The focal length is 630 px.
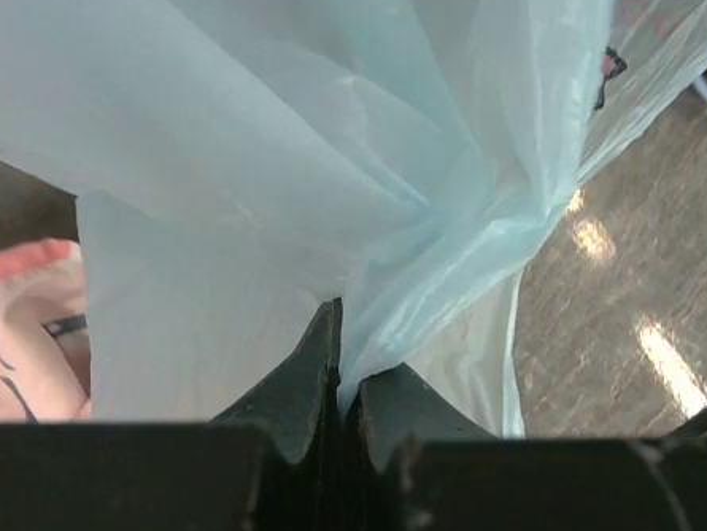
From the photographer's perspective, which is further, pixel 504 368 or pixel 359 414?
pixel 504 368

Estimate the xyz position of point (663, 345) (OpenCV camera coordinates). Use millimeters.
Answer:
(171, 44, 344)

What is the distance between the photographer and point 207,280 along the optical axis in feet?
0.882

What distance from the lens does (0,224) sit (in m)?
0.281

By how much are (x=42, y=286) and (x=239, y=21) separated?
135mm

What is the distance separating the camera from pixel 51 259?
240mm

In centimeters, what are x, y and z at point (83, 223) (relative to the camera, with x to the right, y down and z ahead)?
(-11.6, -1.8, 26.6)

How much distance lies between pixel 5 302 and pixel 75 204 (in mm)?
65

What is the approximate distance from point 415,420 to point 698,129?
0.952 ft

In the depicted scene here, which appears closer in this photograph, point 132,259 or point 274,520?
point 274,520

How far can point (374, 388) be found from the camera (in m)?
0.095

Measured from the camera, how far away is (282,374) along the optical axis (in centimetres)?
10.1

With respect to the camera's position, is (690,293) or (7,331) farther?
(690,293)

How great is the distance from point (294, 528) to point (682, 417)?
1.223 feet

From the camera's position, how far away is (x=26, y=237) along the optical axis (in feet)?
0.933

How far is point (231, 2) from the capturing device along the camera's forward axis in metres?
0.256

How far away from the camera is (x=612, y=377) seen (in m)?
0.347

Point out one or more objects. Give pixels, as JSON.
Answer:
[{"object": "plastic bag", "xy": [312, 59]}]
